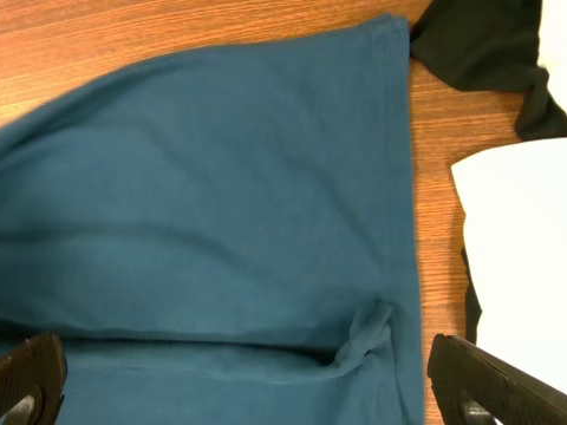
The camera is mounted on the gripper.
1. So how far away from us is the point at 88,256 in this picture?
34.0 cm
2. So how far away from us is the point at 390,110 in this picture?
30.4 cm
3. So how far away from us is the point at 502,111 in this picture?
29.4 cm
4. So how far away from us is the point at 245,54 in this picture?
32.0 cm
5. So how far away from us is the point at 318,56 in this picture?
31.1 cm
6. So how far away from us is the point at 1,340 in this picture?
34.8 cm
